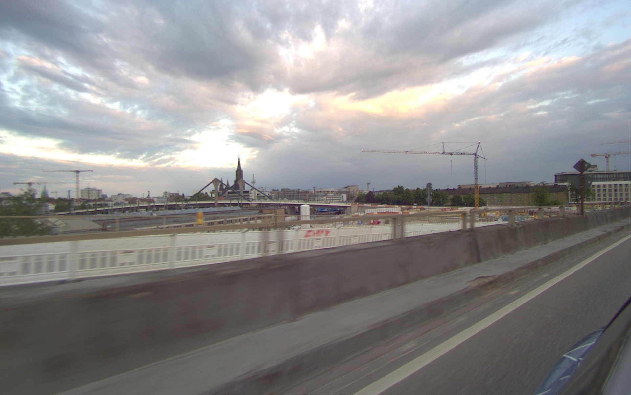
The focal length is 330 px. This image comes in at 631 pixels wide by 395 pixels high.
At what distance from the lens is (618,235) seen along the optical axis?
11.8 metres

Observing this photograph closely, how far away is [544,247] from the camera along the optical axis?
799 centimetres

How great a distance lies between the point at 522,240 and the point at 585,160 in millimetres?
7496

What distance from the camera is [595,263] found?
7.13 metres

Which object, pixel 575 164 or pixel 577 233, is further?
pixel 575 164

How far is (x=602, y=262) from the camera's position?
285 inches

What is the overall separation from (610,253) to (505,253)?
3.65 m

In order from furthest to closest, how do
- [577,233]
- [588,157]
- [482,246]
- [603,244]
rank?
1. [588,157]
2. [577,233]
3. [603,244]
4. [482,246]

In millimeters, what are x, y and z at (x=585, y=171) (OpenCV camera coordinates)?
(10465, -800, 12466)

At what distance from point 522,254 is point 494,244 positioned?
82 cm

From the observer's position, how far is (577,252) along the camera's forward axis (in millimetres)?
8387

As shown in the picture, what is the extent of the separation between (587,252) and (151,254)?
1117cm

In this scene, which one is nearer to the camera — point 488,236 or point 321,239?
point 488,236

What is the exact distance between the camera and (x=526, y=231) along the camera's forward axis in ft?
26.9

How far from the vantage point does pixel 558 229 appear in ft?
32.2

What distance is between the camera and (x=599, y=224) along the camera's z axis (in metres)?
13.3

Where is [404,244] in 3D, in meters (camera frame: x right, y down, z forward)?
(4.51, 2.37, 15.83)

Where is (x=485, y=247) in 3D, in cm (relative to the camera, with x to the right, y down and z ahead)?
(348, 104, 653)

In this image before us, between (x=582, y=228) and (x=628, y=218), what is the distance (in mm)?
9310

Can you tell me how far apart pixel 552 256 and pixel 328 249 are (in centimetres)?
737

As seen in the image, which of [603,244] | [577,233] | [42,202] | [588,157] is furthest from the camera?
[42,202]

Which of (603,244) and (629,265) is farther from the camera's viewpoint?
(603,244)

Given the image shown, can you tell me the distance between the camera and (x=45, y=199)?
45.3 meters
